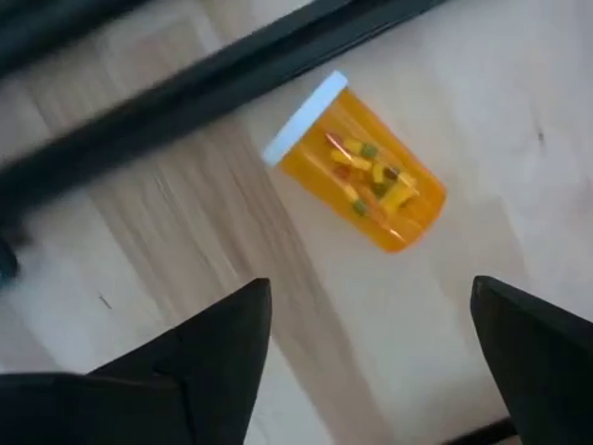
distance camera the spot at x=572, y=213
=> From where the picture was taken, the spot at x=572, y=213 is about 187 mm away.
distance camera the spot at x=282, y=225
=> From where the picture was taken, the spot at x=282, y=225 is about 199 mm away.
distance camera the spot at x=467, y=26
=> From where the picture was taken, the spot at x=467, y=26 is about 174 mm away.
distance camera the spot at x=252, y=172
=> From where the picture was taken, the spot at x=252, y=172 is about 194 mm away.
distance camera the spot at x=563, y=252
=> From where the picture was taken, the spot at x=563, y=252 is about 191 mm away.
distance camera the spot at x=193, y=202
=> From where the picture was taken, the spot at x=193, y=202 is about 199 mm away.
